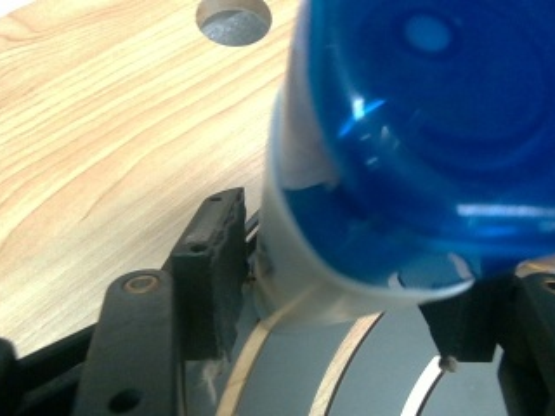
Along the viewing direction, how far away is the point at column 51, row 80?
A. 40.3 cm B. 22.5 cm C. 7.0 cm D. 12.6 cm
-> B. 22.5 cm
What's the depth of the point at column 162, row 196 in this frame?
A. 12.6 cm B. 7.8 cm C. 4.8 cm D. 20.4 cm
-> D. 20.4 cm
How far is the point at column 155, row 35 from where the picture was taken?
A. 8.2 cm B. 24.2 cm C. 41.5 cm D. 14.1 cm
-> B. 24.2 cm
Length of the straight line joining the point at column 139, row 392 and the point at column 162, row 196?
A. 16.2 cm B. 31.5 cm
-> A. 16.2 cm
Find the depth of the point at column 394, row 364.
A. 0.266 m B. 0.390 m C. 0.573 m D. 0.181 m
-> D. 0.181 m
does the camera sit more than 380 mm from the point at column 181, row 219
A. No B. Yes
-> A. No
